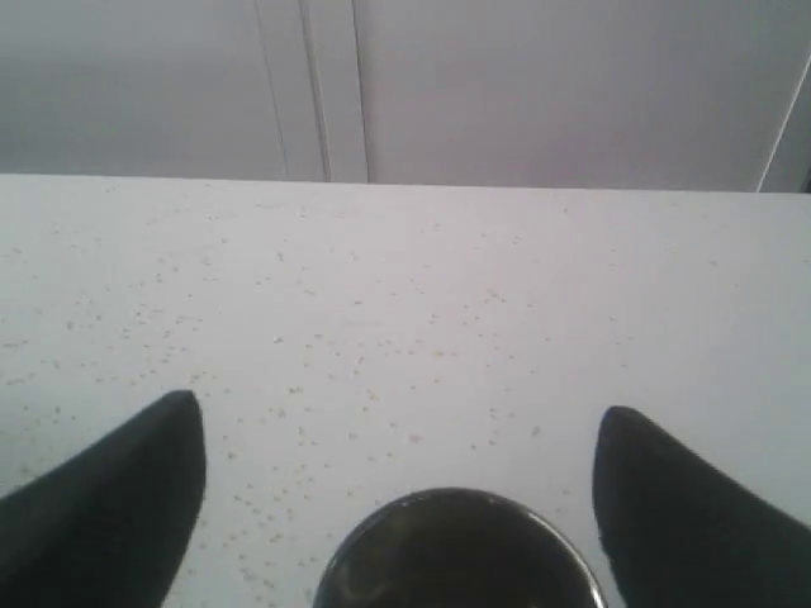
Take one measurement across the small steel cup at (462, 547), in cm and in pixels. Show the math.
Physical size ≈ 5.7 cm
Edge pixels: (338, 547), (573, 547)
Size in pixels = 573 - 338 = 235 px
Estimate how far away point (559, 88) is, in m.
0.797
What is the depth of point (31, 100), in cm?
91.7
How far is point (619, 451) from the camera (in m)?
0.108
